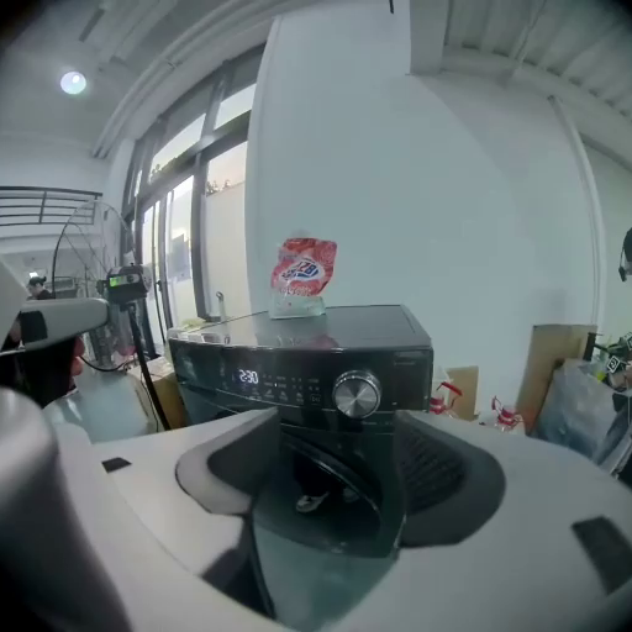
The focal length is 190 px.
(1) Planning a pinch grasp on the dial: how wide is it (mm)?
Solution: 65
